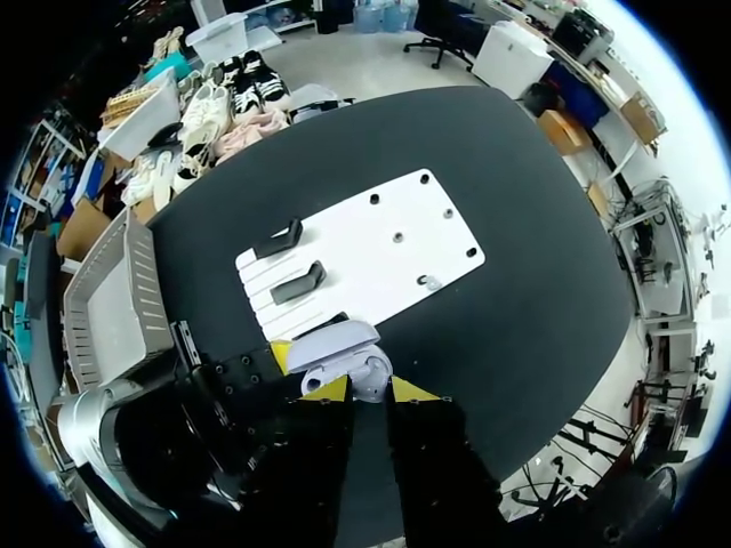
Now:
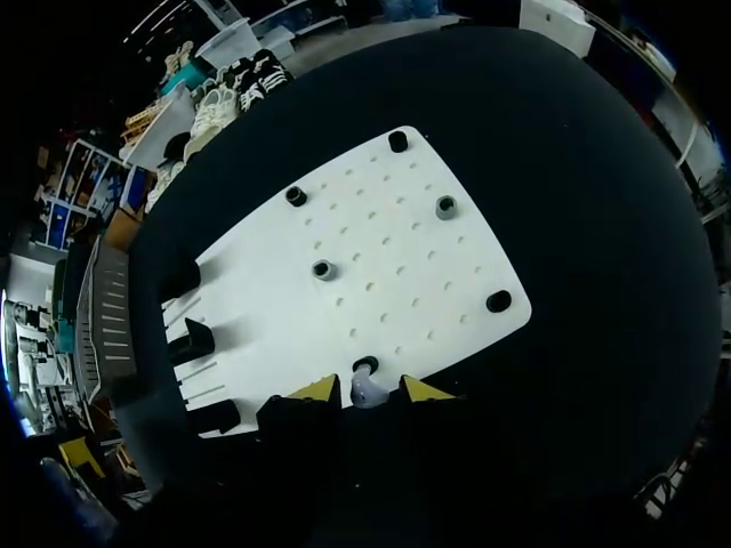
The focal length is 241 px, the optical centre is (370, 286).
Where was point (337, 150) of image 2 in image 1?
[389, 175]
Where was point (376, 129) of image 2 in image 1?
[409, 166]
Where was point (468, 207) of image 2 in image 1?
[458, 215]
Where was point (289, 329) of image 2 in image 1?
[379, 267]
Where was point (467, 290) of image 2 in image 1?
[460, 248]
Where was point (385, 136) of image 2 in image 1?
[418, 175]
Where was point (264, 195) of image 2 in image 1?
[343, 193]
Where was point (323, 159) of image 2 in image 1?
[381, 179]
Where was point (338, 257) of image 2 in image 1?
[403, 232]
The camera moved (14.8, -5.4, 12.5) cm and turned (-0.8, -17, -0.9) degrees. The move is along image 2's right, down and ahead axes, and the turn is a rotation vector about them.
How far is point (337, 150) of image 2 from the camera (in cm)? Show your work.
In image 1: (389, 175)
Lens distortion: too large to triangulate
Depth by eye ~ 16.9 cm
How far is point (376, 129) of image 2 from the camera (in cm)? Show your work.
In image 1: (409, 166)
Lens distortion: too large to triangulate
Depth by eye ~ 16.4 cm
